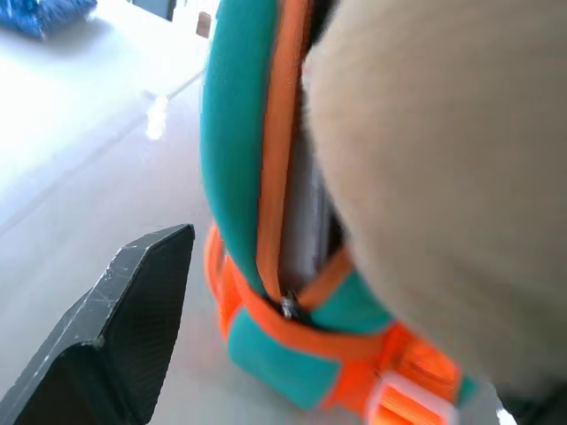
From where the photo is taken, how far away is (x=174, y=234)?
0.086 meters

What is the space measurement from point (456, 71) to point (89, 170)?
0.988 feet

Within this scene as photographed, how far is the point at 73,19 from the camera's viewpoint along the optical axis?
0.435 meters

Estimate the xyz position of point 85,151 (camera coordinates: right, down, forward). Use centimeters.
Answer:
(-17.4, -5.4, 30.5)

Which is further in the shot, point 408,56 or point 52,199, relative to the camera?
point 52,199

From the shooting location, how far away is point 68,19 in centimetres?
42.3

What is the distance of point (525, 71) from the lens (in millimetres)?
57

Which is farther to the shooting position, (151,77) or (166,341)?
(151,77)

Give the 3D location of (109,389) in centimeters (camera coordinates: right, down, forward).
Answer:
(-3.1, 3.1, 6.1)

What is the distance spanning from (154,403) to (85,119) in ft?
1.117

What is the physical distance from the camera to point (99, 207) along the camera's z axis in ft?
0.875

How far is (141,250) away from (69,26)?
0.510 meters

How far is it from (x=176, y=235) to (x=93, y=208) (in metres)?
0.213

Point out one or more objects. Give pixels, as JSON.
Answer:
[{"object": "pale strip", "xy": [310, 221]}]

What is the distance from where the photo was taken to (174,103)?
1.378 feet

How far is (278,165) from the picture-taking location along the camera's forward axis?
86mm

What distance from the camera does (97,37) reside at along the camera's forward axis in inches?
18.27

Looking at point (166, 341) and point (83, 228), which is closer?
point (166, 341)
